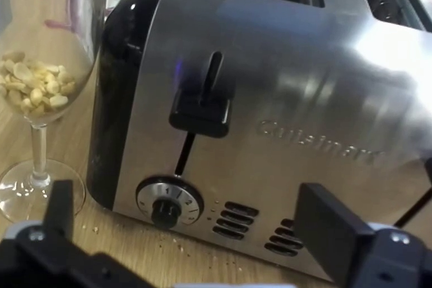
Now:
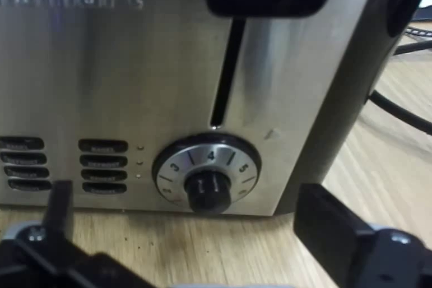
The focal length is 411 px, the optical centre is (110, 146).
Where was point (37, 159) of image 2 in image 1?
[247, 221]
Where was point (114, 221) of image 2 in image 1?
[271, 271]
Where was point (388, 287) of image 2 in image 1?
on the gripper
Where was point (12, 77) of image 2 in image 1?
[265, 175]
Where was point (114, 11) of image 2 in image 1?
[358, 163]
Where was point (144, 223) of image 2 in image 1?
[293, 279]
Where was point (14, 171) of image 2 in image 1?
[225, 223]
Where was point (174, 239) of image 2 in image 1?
out of view
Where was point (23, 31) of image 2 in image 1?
[292, 156]
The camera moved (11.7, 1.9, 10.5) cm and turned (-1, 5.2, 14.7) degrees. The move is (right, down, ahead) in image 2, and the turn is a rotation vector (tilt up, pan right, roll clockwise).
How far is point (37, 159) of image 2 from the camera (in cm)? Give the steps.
Match in image 1: (247, 221)
Lens distortion: small
With the camera's turn undone = (247, 221) rotated by (1, -5.2, -14.7) degrees = (220, 180)
Shift in x = 220 - 37 = 183 px
Pixels from centre = 220 - 110 = 110 px
Depth = (focal length × move right - pixels from centre × move ahead) / shift = (411 × 11.7 - 110 × 10.5) / 183 = (4808.7 - 1155) / 183 = 3653.7 / 183 = 20.0 cm
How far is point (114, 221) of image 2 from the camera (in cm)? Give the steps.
Match in image 1: (271, 271)
Lens distortion: small
With the camera's turn undone = (271, 271) rotated by (1, -5.2, -14.7) degrees = (253, 221)
Shift in x = 253 - 114 = 139 px
Pixels from centre = 253 - 110 = 143 px
Depth = (focal length × move right - pixels from centre × move ahead) / shift = (411 × 11.7 - 143 × 10.5) / 139 = (4808.7 - 1501.5) / 139 = 3307.2 / 139 = 23.8 cm
